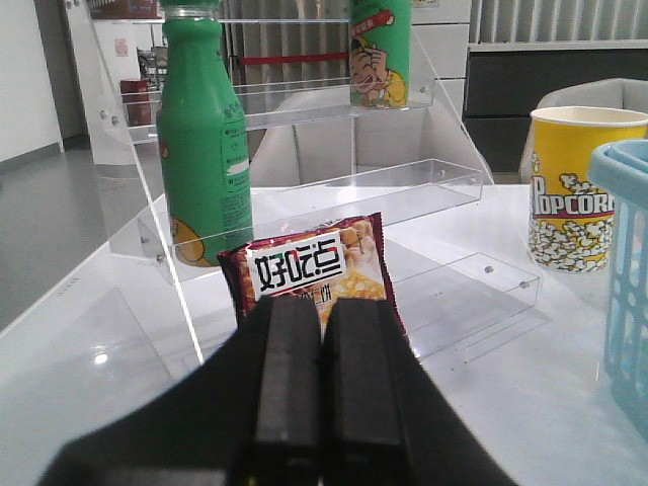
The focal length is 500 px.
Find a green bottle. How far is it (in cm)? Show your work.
Position in the image: (204, 142)
Edges: (158, 136), (246, 128)
Size in pixels = √((246 - 158)² + (136 - 128)²) = 88 px
Actual size ≈ 6.4 cm
Depth = focal length · actual size / size in pixels = 500 · 6.4 / 88 = 36.4 cm
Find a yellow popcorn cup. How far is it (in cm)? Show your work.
Position in the image: (572, 193)
Edges: (586, 271), (588, 106)
Size in pixels = √((588 - 586)² + (271 - 106)²) = 165 px
Actual size ≈ 19.7 cm
Depth = focal length · actual size / size in pixels = 500 · 19.7 / 165 = 59.7 cm
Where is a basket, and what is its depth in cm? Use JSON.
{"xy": [628, 263], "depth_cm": 34.7}
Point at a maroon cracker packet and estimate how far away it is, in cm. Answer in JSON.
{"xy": [315, 267], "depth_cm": 37.6}
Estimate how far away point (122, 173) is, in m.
0.45
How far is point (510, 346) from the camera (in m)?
0.45
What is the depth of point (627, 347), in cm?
36.1
